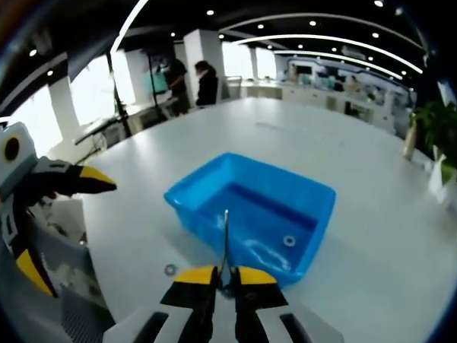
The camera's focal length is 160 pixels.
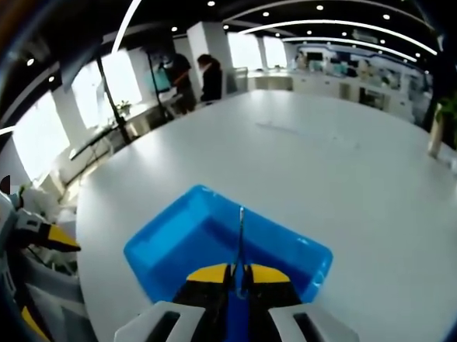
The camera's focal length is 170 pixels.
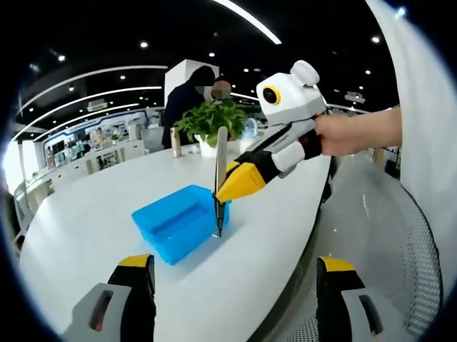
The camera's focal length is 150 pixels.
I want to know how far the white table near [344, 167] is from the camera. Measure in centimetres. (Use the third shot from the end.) 28.6 centimeters from the camera.
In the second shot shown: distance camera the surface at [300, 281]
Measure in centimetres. Around 12.3 centimeters.
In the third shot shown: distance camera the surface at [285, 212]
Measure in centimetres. 34.0 centimeters from the camera.
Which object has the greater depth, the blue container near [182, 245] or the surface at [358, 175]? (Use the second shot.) It's the surface at [358, 175].
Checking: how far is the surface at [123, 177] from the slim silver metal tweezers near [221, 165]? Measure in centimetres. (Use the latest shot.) About 66.4 centimeters, straight-line.
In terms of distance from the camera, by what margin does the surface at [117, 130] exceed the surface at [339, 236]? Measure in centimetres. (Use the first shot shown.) About 159.2 centimeters.
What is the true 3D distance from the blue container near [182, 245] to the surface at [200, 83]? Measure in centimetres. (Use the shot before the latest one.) I get 404.6 centimeters.
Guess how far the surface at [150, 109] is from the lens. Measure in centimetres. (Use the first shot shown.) It's 179.4 centimeters away.
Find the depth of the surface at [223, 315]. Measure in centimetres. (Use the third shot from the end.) 10.5 centimeters or so.
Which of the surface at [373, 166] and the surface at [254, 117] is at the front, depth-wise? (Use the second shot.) The surface at [373, 166] is in front.
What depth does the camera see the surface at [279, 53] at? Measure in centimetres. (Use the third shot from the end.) Approximately 415.3 centimeters.
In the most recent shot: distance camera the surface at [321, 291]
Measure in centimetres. Close to 6.1 centimeters.
